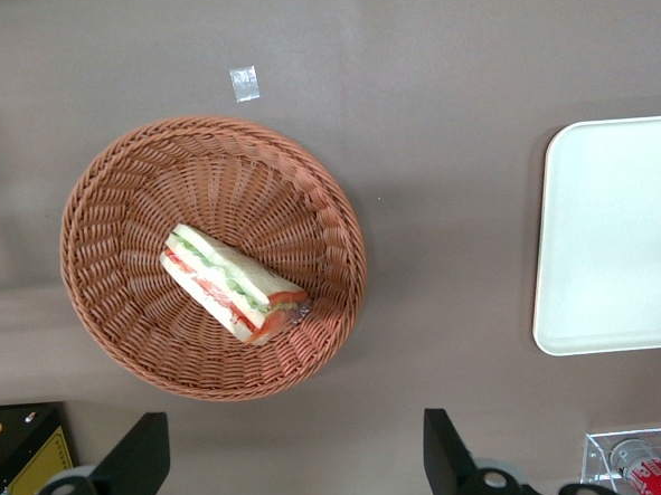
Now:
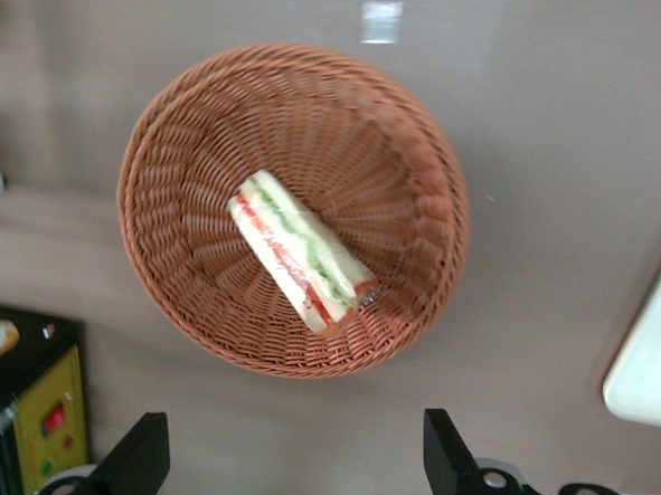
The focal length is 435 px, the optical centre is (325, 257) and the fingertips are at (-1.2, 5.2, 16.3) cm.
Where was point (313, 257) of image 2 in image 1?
[231, 281]
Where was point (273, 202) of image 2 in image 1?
[194, 247]
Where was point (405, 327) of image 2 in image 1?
[336, 325]
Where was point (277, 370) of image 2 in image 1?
[240, 394]
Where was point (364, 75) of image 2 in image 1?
[234, 127]
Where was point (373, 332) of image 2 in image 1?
[313, 338]
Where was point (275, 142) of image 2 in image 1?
[186, 198]
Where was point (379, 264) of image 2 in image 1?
[303, 278]
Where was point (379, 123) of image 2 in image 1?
[265, 161]
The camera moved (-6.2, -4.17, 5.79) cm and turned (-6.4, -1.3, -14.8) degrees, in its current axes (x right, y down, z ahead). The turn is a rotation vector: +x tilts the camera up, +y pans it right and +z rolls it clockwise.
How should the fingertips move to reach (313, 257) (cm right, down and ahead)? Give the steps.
Same point in image 1: (231, 281)
Lens distortion: small
Corrected for the turn = (231, 281) rotated by (6.4, 1.3, 14.8) degrees = (244, 209)
Disparity in x = 244 − 313 = -69 px
Pixels from centre = 244 − 325 = -81 px
Depth = (focal length × move right − pixels from centre × move ahead) / disparity = (435 × (-6.2) − (-81) × 5.79) / (-69) = (-2697 − (-468.99)) / (-69) = -2228.01 / (-69) = 32.3 cm
Right of the camera = (x − centre x) × depth / focal length = (313 − 325) × 32.3 / 435 = -0.9 cm
Down from the camera = (y − centre y) × depth / focal length = (257 − 257) × 32.3 / 435 = 0.0 cm
From the fingertips = (right, down, depth) − fingertips = (-0.9, 0.0, 32.3) − (-1.2, 5.2, 16.3) = (0.3, -5.2, 16.0) cm
Would closing now pinch that exact spot? no
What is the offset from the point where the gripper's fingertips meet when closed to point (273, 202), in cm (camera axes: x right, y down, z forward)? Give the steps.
Same point in image 1: (194, 247)
Lens distortion: small
Corrected for the turn = (194, 247) rotated by (6.4, 1.3, 14.8) degrees = (216, 167)
Disparity in x = 216 − 273 = -57 px
Pixels from centre = 216 − 325 = -109 px
Depth = (focal length × move right − pixels from centre × move ahead) / disparity = (435 × (-6.2) − (-109) × 5.79) / (-57) = (-2697 − (-631.11)) / (-57) = -2065.89 / (-57) = 36.2 cm
Right of the camera = (x − centre x) × depth / focal length = (273 − 325) × 36.2 / 435 = -4.3 cm
Down from the camera = (y − centre y) × depth / focal length = (202 − 257) × 36.2 / 435 = -4.6 cm
From the fingertips = (right, down, depth) − fingertips = (-4.3, -4.6, 36.2) − (-1.2, 5.2, 16.3) = (-3.1, -9.8, 19.9) cm
Would closing now pinch that exact spot? no
